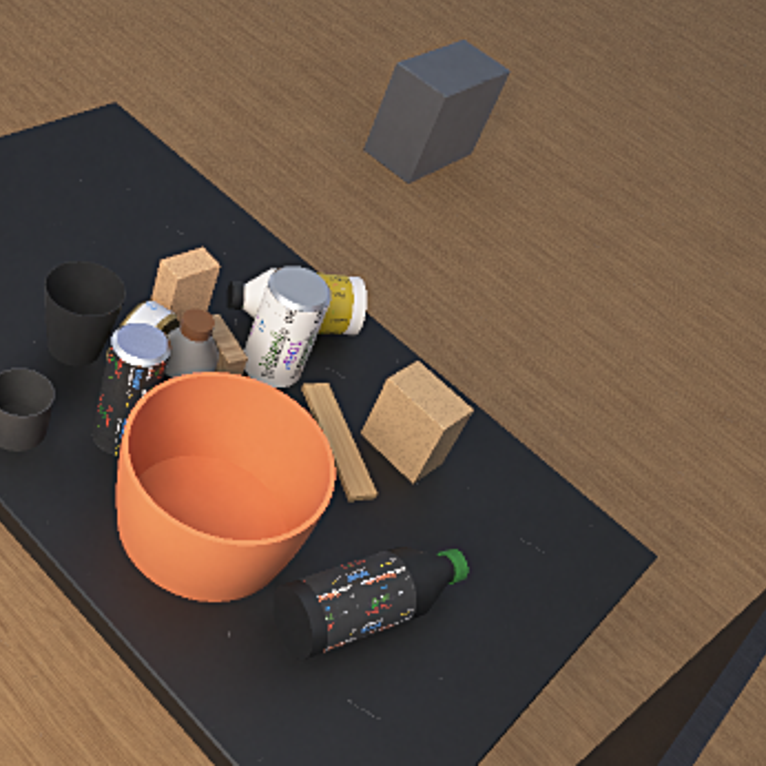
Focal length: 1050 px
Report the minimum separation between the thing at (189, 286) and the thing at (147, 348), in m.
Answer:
0.114
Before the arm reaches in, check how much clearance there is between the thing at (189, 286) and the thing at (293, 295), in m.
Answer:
0.055
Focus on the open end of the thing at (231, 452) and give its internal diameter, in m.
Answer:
0.177
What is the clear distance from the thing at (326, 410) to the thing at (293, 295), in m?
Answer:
0.009
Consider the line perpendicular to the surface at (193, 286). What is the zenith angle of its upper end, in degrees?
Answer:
89
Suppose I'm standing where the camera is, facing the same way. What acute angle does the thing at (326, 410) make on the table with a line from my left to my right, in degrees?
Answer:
68
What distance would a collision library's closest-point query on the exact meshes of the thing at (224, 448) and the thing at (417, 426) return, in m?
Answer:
0.121
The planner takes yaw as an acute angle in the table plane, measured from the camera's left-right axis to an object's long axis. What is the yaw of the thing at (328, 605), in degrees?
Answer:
32
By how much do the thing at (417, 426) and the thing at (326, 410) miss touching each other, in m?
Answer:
0.016
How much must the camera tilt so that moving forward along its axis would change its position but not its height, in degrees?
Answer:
42
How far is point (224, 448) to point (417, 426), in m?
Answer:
0.191
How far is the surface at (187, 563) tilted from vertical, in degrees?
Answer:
6
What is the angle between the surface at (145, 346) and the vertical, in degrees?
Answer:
89
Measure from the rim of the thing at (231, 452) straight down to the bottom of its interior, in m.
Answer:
0.103
